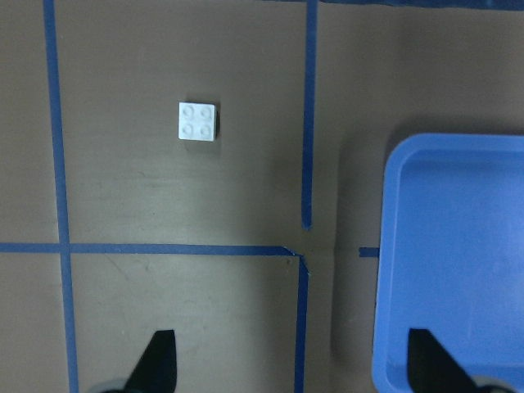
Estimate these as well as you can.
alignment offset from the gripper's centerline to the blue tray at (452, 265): Right 7.1 inches; down 1.5 inches.
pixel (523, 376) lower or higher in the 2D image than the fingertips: Lower.
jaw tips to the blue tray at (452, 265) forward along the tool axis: 9.1 inches.
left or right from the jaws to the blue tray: Right.
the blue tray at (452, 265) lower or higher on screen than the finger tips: Higher.
